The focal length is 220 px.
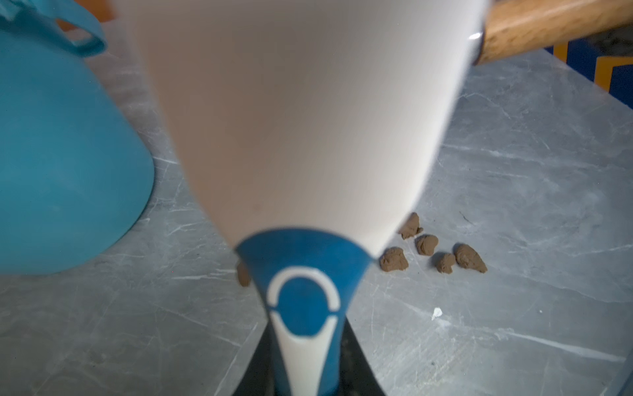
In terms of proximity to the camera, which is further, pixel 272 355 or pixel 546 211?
pixel 546 211

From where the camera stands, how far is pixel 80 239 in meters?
0.173

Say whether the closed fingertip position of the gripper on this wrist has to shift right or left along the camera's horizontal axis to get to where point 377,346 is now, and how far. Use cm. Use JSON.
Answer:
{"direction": "right", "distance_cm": 6.0}

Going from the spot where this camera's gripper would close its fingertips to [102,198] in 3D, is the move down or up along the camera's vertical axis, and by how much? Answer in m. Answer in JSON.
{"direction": "up", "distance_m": 0.048}

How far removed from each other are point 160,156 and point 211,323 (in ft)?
0.593

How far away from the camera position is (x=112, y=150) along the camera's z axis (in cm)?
17.5

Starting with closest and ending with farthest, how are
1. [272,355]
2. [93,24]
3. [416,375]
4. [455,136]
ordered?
1. [272,355]
2. [93,24]
3. [416,375]
4. [455,136]

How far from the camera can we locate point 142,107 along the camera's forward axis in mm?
283

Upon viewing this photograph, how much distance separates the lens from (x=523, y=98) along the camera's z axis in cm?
33.2

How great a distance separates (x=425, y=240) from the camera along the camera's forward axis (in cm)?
23.0

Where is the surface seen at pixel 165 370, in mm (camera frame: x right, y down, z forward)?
(-115, 132, 178)

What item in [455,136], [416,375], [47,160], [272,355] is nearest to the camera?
[272,355]

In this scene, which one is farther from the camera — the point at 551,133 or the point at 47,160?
the point at 551,133

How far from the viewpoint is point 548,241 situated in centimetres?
24.3

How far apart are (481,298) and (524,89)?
1.052 feet

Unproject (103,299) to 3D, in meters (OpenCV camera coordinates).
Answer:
(-0.182, 0.086, 0.195)

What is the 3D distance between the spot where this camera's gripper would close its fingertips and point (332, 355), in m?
0.040

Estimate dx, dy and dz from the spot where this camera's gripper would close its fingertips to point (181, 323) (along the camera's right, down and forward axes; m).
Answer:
(-0.110, 0.054, 0.096)

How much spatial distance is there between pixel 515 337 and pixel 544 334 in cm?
2.9

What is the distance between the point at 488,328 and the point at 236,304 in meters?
0.233

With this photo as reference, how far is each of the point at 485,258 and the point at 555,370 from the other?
9.5 centimetres

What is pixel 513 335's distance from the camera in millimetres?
203

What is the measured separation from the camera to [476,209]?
254mm

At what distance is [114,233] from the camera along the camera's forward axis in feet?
0.655

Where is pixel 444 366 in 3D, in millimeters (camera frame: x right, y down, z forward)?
(117, 139, 191)

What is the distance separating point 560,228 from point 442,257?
6.08 inches

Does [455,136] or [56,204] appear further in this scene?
[455,136]
